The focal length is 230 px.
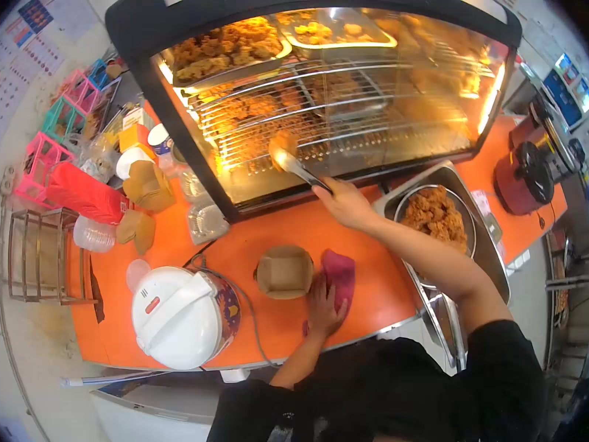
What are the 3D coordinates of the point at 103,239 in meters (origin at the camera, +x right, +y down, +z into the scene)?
(-0.743, 0.067, 0.644)

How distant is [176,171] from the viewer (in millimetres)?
724

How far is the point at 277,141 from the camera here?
46.9 centimetres

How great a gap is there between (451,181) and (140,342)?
95.4 centimetres

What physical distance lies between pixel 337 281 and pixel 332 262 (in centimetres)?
5.7

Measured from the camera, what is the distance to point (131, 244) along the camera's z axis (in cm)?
70.0

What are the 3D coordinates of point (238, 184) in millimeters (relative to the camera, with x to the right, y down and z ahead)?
(-149, -98, 589)

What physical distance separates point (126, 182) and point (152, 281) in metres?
0.347

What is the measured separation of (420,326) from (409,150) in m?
0.538

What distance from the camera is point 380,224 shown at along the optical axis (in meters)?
0.347

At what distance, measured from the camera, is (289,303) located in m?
0.630

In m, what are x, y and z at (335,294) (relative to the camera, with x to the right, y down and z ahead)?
(0.114, 0.205, 0.600)

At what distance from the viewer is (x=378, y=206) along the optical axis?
0.531m

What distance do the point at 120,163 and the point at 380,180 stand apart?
3.027 feet

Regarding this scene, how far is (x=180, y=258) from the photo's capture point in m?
0.706

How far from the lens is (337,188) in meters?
0.415

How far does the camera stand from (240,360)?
0.819m
